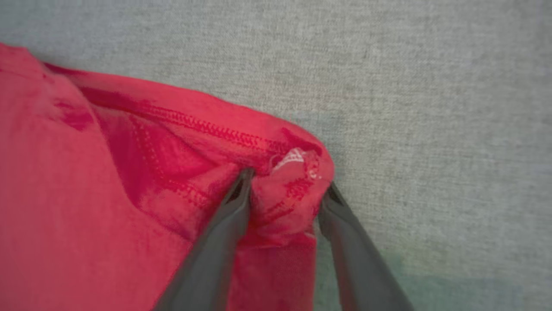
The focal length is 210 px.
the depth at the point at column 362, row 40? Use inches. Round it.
approx. 4 in

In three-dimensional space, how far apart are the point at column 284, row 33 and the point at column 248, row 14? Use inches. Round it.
approx. 1 in

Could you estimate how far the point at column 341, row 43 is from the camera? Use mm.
approx. 109 mm

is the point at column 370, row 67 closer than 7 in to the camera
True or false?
true

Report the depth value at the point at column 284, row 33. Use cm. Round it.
approx. 11 cm

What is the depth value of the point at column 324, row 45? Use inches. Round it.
approx. 4 in

